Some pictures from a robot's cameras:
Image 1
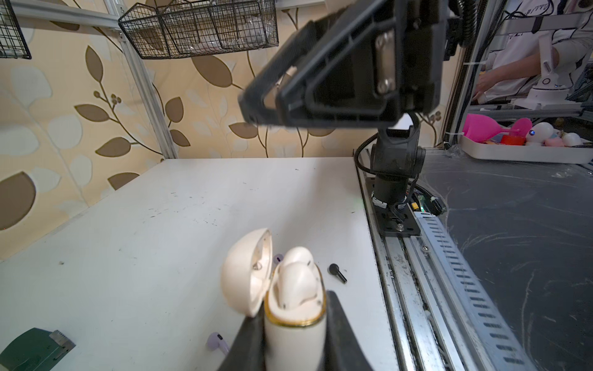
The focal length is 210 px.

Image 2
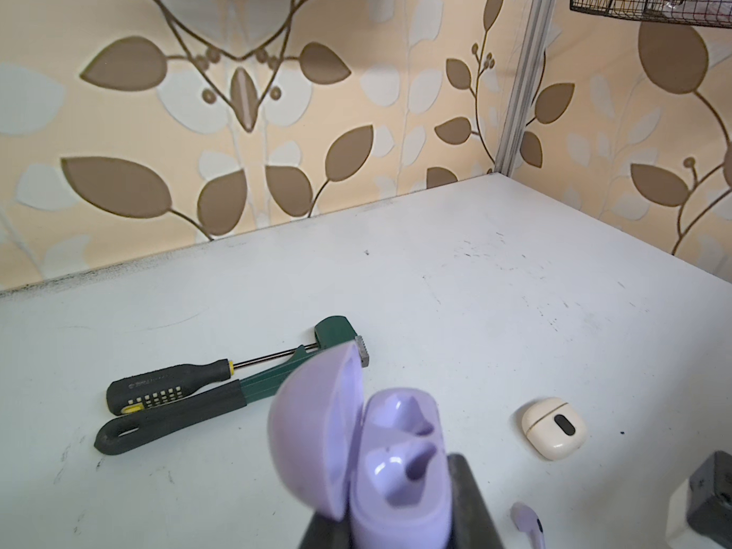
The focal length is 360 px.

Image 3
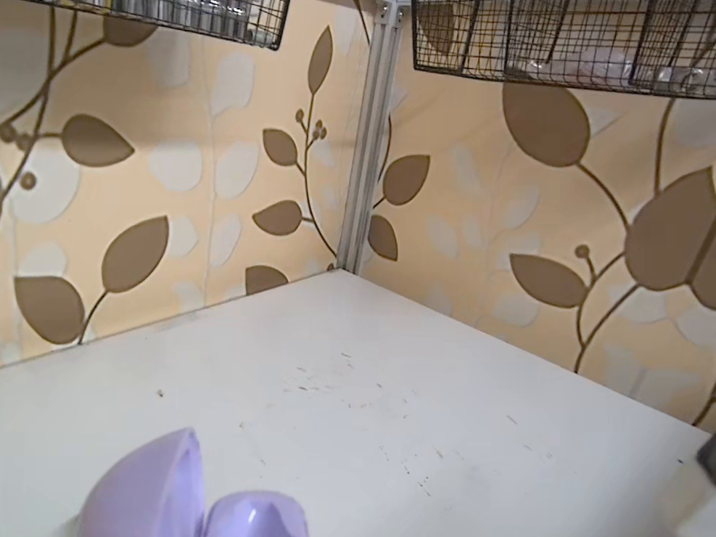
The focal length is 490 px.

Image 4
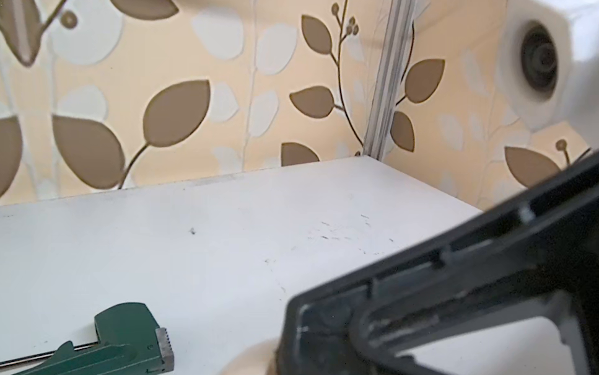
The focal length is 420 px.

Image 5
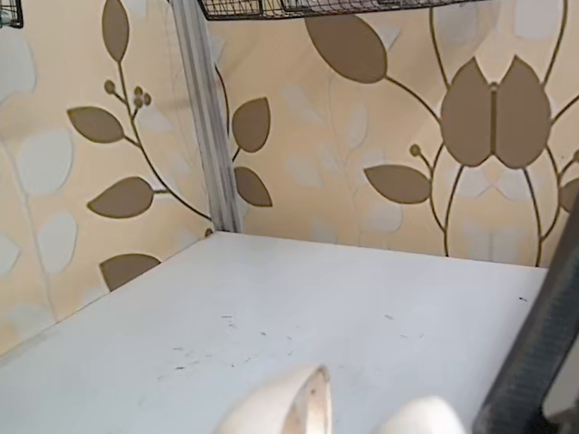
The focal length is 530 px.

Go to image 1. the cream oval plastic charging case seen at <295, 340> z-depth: 6.2 cm
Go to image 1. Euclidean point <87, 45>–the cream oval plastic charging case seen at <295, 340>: 85.5 cm
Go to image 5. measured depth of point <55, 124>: 71.8 cm
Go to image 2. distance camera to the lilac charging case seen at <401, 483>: 7.4 cm
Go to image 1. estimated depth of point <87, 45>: 56.2 cm
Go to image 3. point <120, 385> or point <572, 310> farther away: point <572, 310>
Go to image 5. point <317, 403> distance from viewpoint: 9.1 cm
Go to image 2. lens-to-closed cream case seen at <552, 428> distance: 28.7 cm
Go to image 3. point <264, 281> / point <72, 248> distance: 32.1 cm
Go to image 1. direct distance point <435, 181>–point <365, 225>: 23.9 cm
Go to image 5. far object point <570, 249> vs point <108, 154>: point <108, 154>
